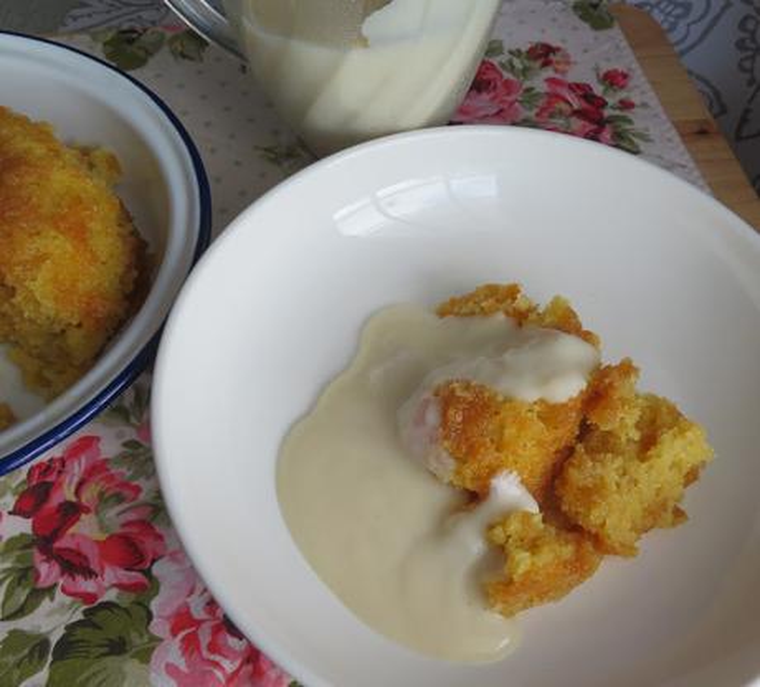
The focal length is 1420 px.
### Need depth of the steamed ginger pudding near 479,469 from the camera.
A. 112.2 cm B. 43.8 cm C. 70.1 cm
B

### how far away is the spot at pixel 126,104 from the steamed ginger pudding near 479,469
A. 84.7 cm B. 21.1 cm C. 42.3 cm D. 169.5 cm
B

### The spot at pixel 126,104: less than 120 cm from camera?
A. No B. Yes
B

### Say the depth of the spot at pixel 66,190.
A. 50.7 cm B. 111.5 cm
A

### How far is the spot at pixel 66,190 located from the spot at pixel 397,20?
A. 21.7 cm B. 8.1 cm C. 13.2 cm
C

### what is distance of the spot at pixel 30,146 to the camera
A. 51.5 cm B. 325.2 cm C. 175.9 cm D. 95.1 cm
A

